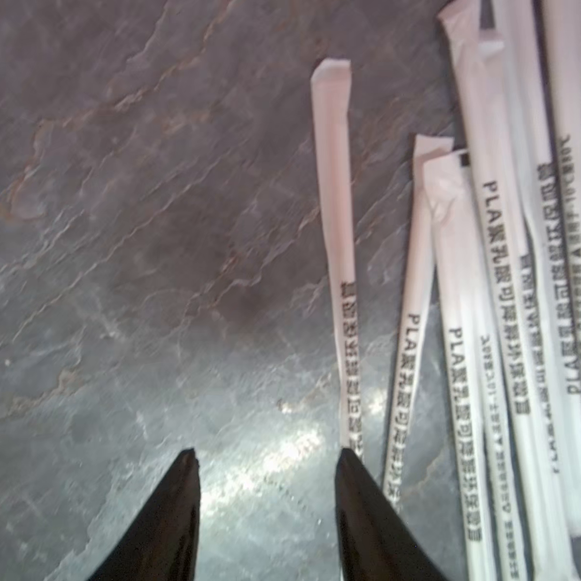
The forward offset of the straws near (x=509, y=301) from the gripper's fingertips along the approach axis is 0.06 m.
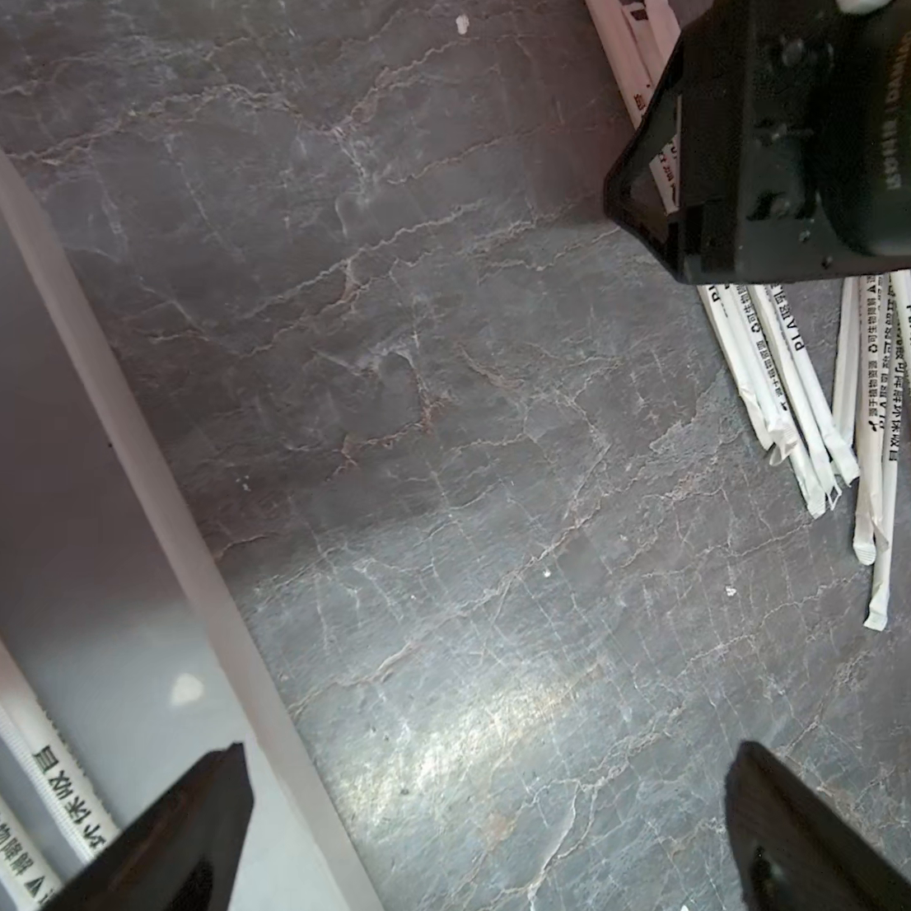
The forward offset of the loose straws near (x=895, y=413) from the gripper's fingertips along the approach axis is 0.22 m.
